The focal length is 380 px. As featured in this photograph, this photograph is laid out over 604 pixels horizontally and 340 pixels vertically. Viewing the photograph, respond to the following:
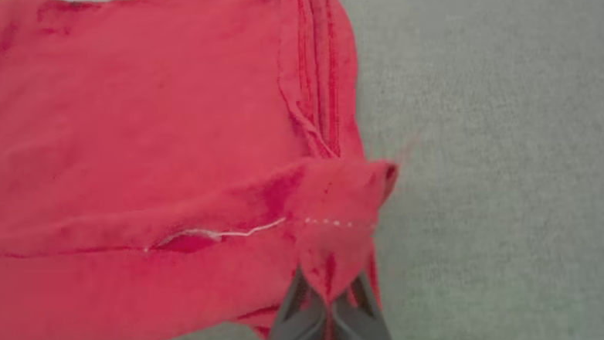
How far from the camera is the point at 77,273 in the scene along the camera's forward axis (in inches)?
7.02

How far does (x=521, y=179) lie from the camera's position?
178 mm

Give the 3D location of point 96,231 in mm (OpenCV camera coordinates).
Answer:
(-98, 29, 183)

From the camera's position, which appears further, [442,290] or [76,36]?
[76,36]

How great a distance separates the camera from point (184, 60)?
0.831ft

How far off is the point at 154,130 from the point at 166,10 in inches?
4.71

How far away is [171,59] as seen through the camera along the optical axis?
0.256 meters

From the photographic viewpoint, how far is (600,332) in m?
0.139

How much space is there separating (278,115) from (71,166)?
0.387 feet

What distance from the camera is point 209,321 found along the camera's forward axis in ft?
0.519

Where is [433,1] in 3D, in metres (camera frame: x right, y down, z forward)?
(0.091, -0.116, 0.264)

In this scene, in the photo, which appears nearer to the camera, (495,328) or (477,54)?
(495,328)

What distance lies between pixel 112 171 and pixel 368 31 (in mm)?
178

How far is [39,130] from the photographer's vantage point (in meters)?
0.232

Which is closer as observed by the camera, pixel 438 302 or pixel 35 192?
pixel 438 302

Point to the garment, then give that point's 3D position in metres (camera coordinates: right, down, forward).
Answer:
[59, 171], at (-0.134, 0.001, 0.213)

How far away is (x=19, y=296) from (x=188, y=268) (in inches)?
3.26

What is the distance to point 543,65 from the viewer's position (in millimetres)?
217
